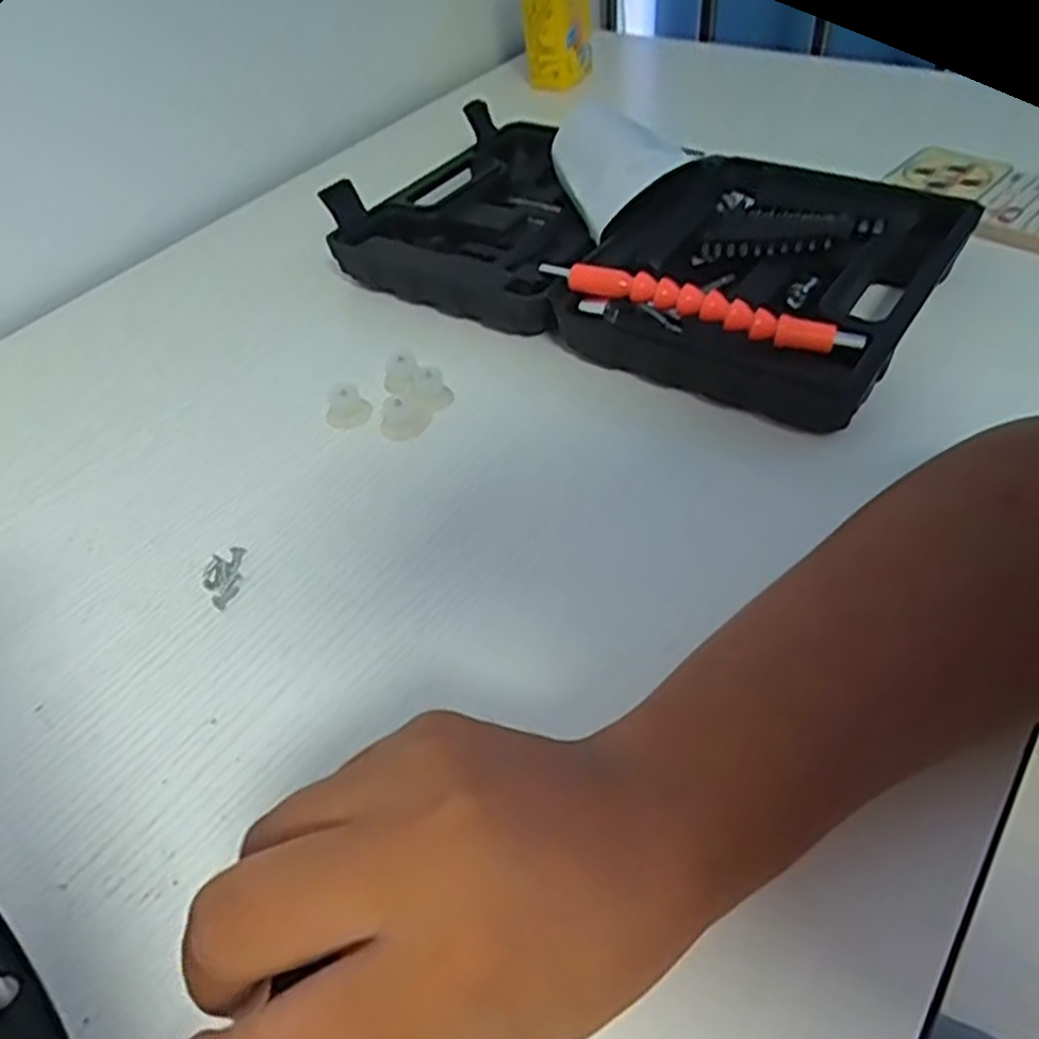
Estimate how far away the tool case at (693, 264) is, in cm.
49.0
